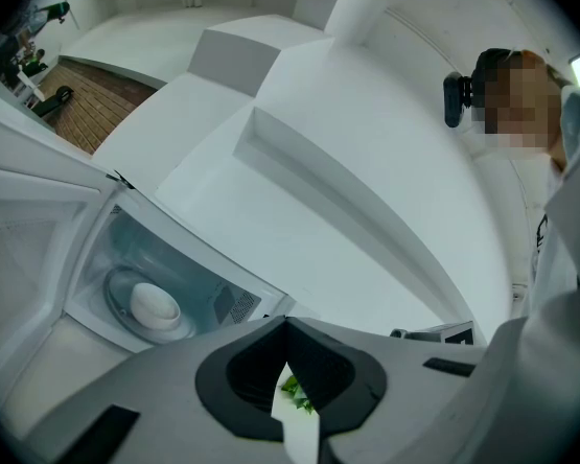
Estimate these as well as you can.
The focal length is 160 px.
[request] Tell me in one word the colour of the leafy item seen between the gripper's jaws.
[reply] Green
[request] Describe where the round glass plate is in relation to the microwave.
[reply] The round glass plate is inside the open microwave.
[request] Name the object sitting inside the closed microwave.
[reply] The microwave is actually open; a white bowl is inside.
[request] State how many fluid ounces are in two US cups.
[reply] Two US cups contain 16 US fluid ounces.
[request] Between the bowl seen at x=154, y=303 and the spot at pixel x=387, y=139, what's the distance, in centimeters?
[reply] 97.6 cm
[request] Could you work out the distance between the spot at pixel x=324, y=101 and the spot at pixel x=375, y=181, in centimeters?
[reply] 40.3 cm
